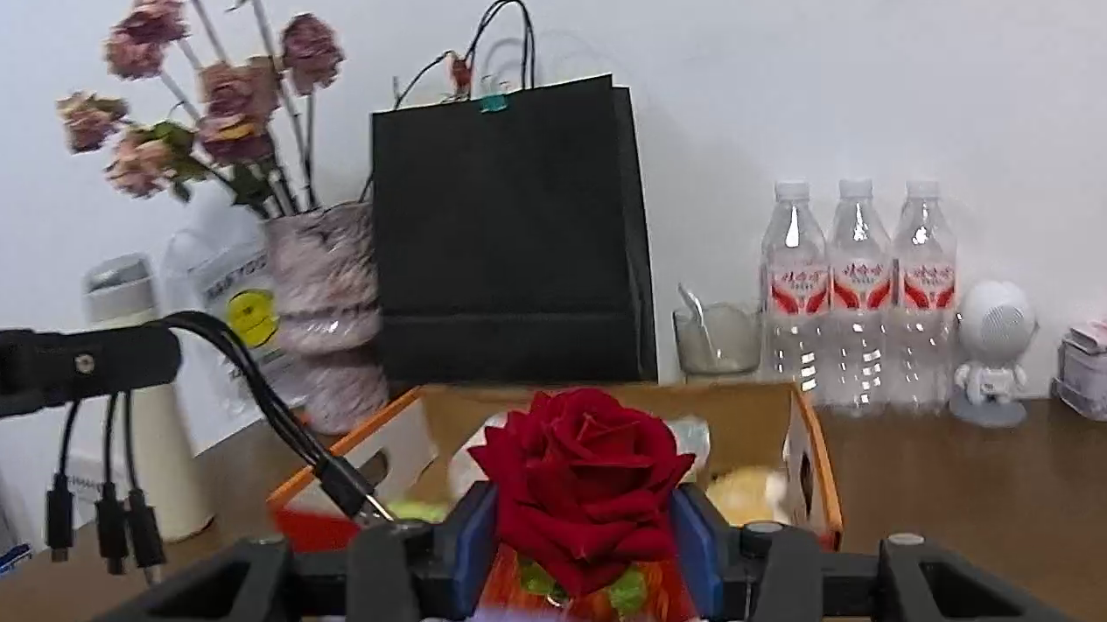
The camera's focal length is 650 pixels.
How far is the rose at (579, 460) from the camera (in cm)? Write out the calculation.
Real size ≈ 4.1 cm
Edges: (550, 394), (627, 567)
Size in the image = √((627 - 550)² + (567 - 394)²) = 189 px
Depth = focal length · real size / size in the image = 650 · 4.1 / 189 = 14.1 cm
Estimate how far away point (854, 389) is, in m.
0.591
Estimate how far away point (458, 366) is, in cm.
60.3
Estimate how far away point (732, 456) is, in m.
0.519
